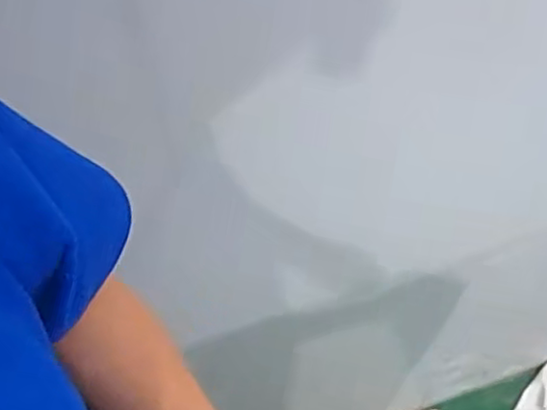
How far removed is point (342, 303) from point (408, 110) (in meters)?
0.307

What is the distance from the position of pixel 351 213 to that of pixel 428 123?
0.158 meters

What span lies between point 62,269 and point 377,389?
3.499ft

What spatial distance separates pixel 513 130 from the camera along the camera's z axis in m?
0.813

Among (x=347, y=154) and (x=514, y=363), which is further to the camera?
(x=514, y=363)

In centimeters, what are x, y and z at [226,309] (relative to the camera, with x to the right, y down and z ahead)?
(-5.8, 13.6, 84.7)

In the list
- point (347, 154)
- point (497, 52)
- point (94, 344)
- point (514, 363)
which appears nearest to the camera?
point (94, 344)

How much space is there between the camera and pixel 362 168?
86.9 cm

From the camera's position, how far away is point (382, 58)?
78.5cm

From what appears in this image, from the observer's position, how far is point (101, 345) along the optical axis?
0.391m

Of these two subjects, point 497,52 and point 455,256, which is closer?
point 497,52

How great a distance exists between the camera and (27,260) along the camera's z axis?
1.036ft

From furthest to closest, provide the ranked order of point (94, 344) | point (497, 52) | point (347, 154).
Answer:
1. point (347, 154)
2. point (497, 52)
3. point (94, 344)

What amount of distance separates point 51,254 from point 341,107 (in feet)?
1.827

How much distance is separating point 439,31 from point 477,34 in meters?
0.042

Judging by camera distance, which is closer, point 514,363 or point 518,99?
point 518,99

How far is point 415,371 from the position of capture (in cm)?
130.8

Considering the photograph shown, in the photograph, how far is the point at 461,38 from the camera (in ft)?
2.437

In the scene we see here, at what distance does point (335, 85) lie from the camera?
815 millimetres

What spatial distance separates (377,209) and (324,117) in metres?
0.146

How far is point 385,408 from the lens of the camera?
1281 mm

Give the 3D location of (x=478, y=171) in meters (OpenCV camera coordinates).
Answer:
(0.271, -0.043, 0.854)

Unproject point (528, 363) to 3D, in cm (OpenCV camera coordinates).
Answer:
(56.7, 35.2, 138.4)
